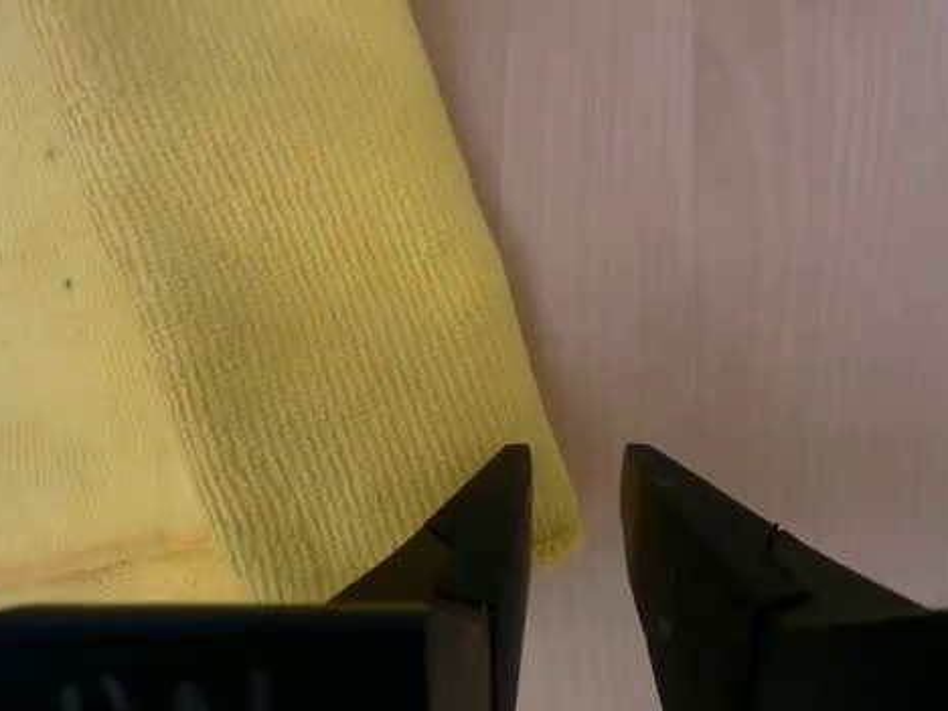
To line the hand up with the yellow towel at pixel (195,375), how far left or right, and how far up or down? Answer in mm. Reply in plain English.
The move is 60mm left and 19mm up.
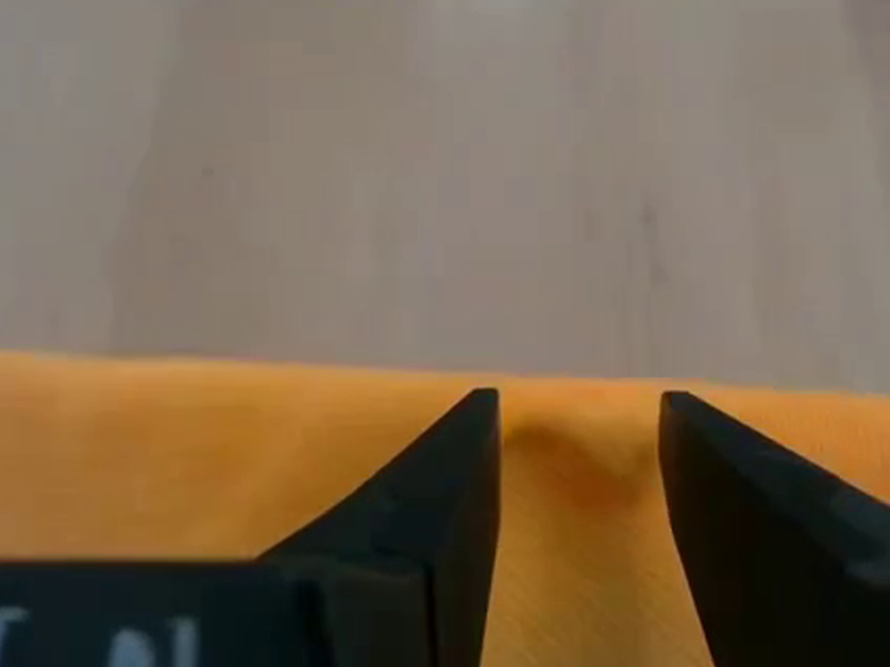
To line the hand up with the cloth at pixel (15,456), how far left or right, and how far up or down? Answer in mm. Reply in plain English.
The move is 90mm left and 3mm down.
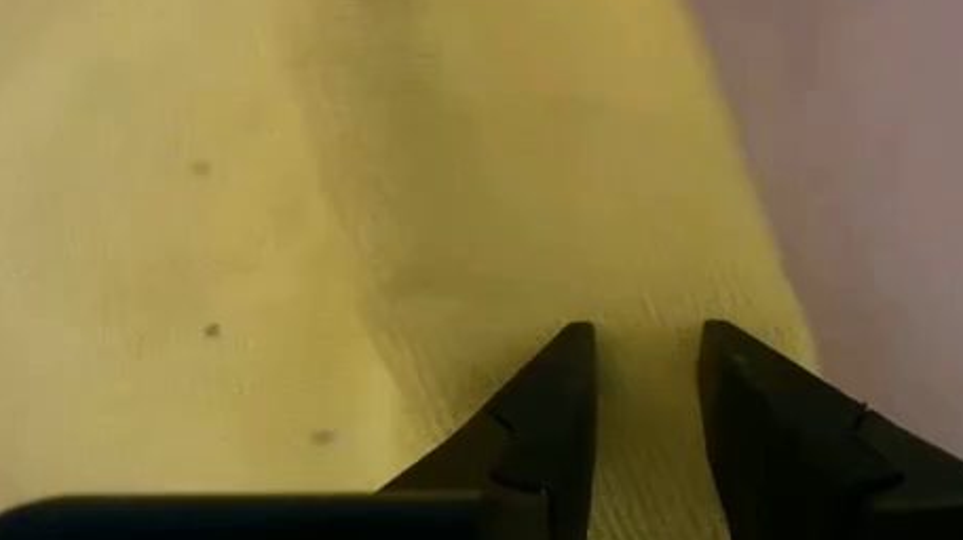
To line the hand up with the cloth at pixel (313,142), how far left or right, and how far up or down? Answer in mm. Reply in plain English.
The move is 57mm left and 30mm up.
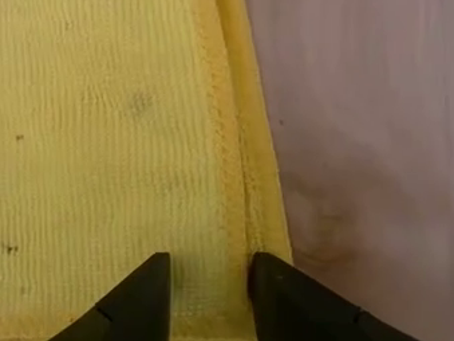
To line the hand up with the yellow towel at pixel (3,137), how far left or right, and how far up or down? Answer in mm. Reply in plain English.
The move is 56mm left and 32mm up.
